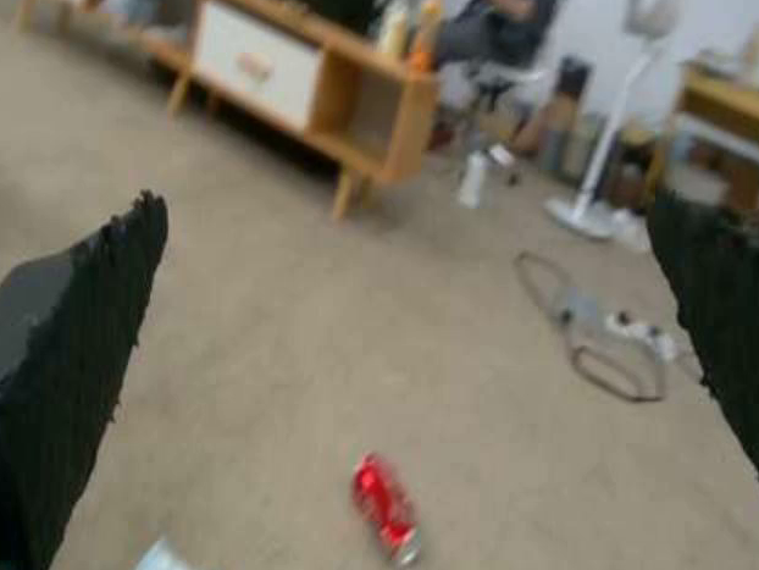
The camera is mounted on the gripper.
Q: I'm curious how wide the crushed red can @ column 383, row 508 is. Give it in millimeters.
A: 62
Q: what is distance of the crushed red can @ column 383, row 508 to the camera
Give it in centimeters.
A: 83.3
